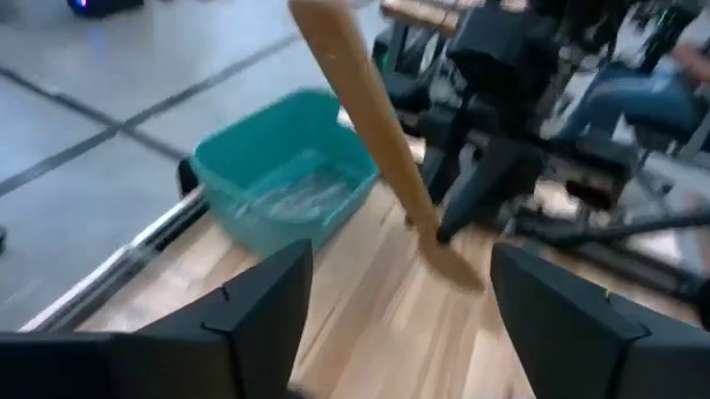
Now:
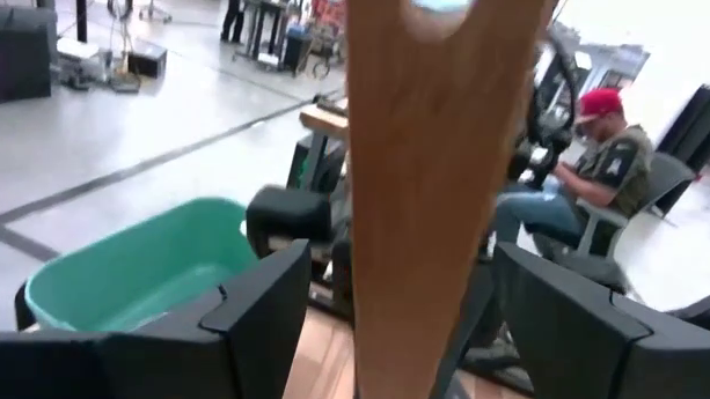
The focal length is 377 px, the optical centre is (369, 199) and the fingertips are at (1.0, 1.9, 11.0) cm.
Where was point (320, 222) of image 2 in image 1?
[418, 97]
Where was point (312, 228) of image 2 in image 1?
[411, 100]
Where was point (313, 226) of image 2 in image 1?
[412, 99]
